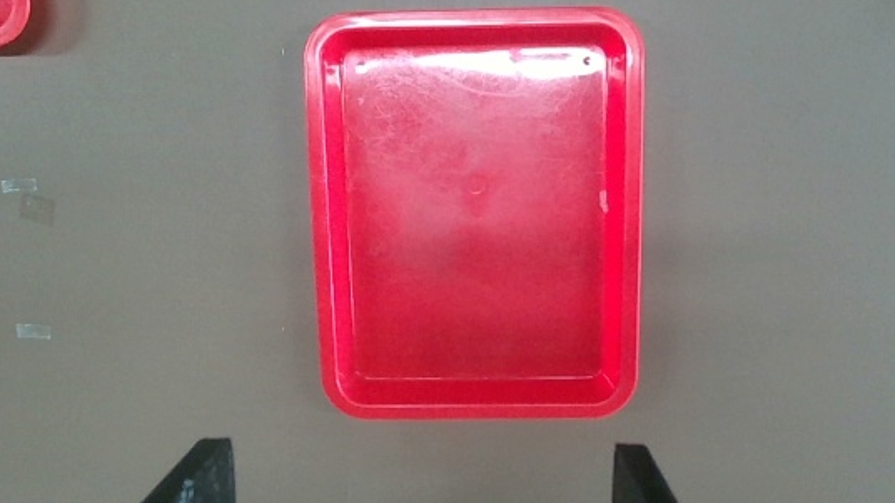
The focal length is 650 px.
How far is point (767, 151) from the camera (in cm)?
53.2
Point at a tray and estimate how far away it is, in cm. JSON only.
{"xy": [478, 136], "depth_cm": 53.7}
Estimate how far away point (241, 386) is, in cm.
57.8
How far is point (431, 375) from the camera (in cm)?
56.9
